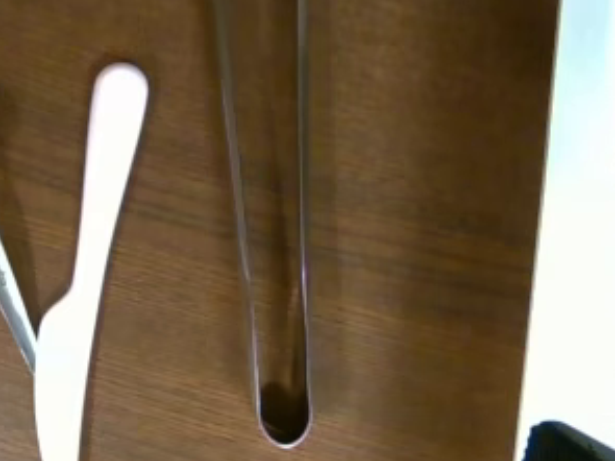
Q1. Can you tell how far the white knife near column 84, row 263 is from the camera?
A. 0.15 metres B. 0.27 metres
A1. B

Q2. Depth reading at point column 205, row 268?
A. 0.27 metres B. 0.16 metres
A2. A

Q3. What is the distance between the white knife near column 84, row 263 and point column 403, row 288, measured point to point?
A. 0.06 metres B. 0.13 metres
A3. B

Q4. Depth estimate for point column 455, row 324, please.
A. 0.57 metres B. 0.28 metres
A4. B

Q5. Tell me the distance between the camera and point column 530, row 5.
A. 0.41 metres B. 0.14 metres C. 0.20 metres D. 0.29 metres
A5. D

